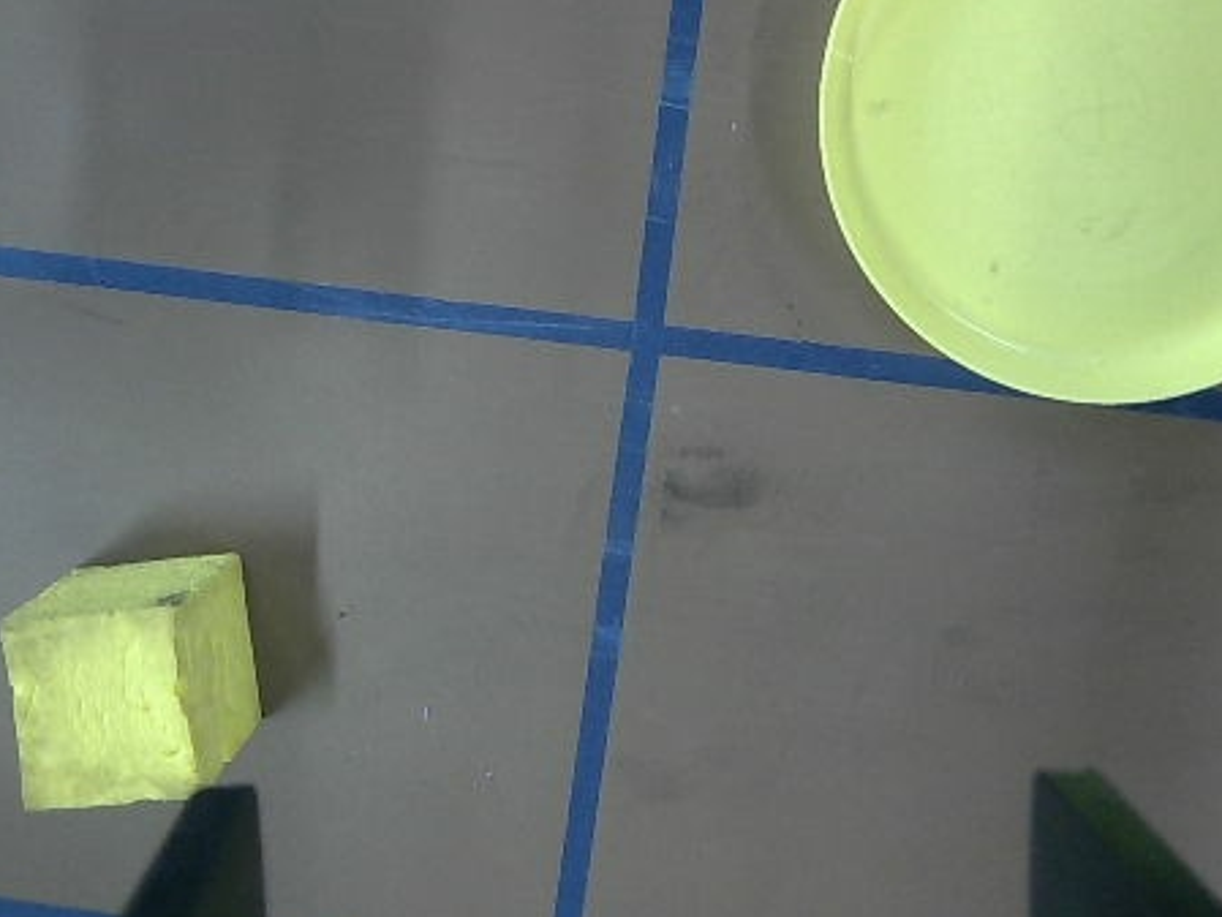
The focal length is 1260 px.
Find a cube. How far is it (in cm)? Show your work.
Location: (129, 657)
Edge pixels: (14, 698), (254, 667)
Apparent size = √((254 - 14)² + (698 - 667)²) = 242 px
True size ≈ 7.8 cm
Depth = focal length × true size / apparent size = 1260 × 7.8 / 242 = 40.6 cm
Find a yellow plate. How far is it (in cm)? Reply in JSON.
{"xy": [1114, 80], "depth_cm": 39.8}
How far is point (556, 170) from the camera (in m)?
0.414
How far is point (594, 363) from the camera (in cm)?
42.2
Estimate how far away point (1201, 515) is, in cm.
41.9
